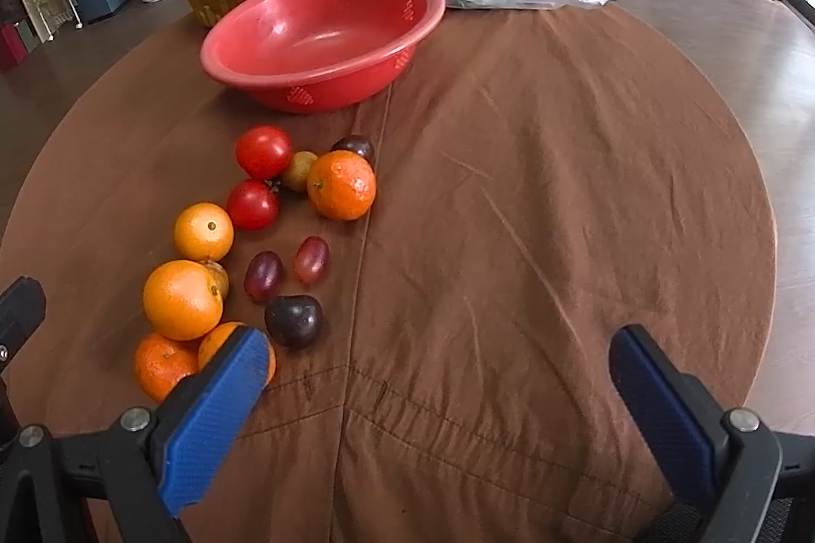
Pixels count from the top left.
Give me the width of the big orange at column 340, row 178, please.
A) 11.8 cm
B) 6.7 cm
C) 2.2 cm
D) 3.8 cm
D
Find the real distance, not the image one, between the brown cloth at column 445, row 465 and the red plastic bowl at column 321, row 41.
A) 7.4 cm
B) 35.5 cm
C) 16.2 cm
B
